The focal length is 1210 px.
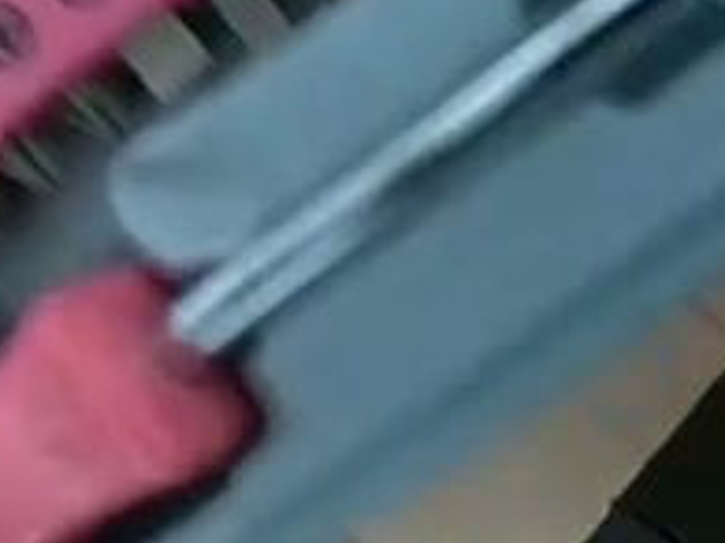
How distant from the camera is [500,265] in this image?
0.090 meters

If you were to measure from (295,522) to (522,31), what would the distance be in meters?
0.042

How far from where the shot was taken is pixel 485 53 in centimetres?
8.8

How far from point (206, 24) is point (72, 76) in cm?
1.1

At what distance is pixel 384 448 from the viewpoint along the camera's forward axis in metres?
0.096

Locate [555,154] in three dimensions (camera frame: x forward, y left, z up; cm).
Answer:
(8.7, -1.4, 0.9)

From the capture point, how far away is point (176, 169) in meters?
0.096

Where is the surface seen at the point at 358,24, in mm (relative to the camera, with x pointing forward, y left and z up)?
(90, 0, 18)

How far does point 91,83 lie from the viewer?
10.2 cm

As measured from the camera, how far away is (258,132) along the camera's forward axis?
0.308ft

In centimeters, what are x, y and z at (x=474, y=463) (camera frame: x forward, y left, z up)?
(11.3, -1.0, -1.7)

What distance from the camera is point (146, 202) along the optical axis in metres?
0.098

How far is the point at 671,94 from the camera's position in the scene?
0.084 meters

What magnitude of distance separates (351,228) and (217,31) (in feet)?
0.064

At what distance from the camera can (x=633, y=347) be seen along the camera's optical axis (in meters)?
0.106

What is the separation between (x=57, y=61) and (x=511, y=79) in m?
0.035
